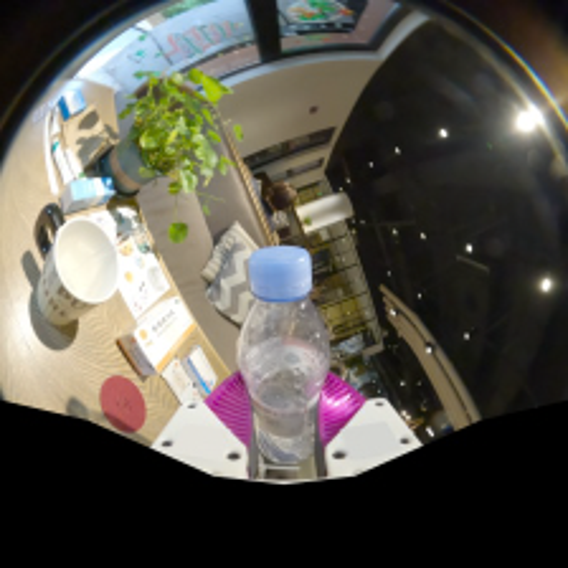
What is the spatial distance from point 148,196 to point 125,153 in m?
0.605

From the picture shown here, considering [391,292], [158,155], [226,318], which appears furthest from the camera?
[391,292]

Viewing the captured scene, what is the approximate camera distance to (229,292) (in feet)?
3.683

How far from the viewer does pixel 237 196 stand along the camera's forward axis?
1287 mm

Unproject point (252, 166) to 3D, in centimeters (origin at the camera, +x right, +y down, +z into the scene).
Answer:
(-64.4, -226.9, 385.7)

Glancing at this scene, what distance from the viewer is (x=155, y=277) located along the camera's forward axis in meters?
0.418

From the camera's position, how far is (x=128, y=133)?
0.244 m

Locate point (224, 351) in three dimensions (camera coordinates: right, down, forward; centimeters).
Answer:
(-29.6, 33.2, 101.3)

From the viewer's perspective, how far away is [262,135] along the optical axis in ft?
7.996

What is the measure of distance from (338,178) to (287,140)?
3.078 metres

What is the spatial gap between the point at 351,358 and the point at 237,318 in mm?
6114

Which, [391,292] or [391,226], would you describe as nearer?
[391,226]

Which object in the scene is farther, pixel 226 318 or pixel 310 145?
pixel 310 145

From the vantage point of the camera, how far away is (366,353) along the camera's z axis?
640.0 cm

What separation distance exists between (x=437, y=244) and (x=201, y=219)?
3261mm

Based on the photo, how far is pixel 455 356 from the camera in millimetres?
2817

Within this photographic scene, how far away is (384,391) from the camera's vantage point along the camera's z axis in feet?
19.030
